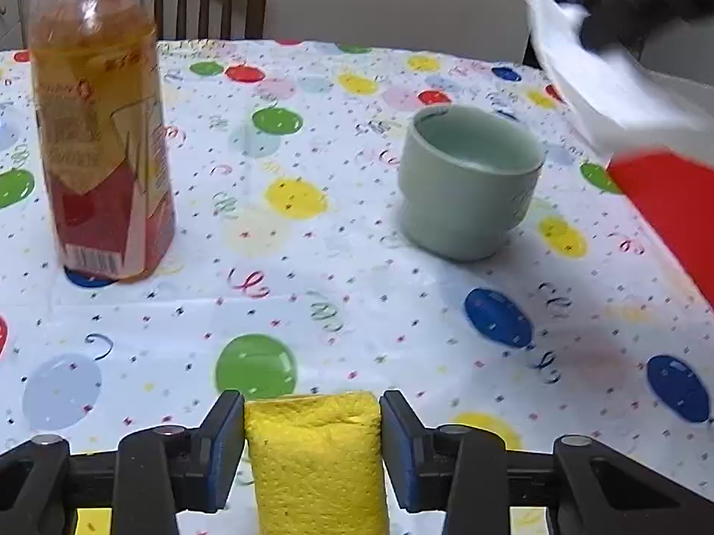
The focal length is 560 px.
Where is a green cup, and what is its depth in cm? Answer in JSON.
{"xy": [470, 180], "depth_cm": 28.5}
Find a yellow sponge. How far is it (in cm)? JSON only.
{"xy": [317, 475], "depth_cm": 12.5}
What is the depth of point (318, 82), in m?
0.519
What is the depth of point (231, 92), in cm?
48.4
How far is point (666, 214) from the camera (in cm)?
37.3
